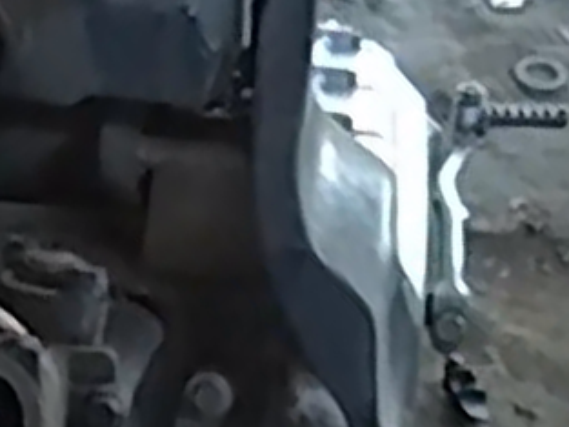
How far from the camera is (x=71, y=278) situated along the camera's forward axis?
459 mm

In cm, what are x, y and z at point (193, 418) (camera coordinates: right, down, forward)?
(-3.4, 7.8, 53.0)

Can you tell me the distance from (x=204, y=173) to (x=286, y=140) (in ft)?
0.138

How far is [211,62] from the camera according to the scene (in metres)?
0.535

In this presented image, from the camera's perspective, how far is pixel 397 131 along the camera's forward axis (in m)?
0.713

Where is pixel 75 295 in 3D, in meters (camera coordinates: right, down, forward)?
(-0.067, 0.027, 0.455)

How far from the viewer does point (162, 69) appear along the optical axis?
532mm

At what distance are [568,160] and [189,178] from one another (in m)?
0.819

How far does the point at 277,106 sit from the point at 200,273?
0.230 feet

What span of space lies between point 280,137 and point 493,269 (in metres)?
0.712

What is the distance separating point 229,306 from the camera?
523mm

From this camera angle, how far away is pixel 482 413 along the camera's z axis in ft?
3.489

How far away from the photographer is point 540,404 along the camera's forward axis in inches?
42.76

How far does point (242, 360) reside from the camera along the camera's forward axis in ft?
1.743

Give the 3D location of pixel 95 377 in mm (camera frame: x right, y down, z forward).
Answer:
(-61, 53, 451)

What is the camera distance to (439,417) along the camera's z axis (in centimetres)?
105.8

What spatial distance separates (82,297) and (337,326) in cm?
10.1
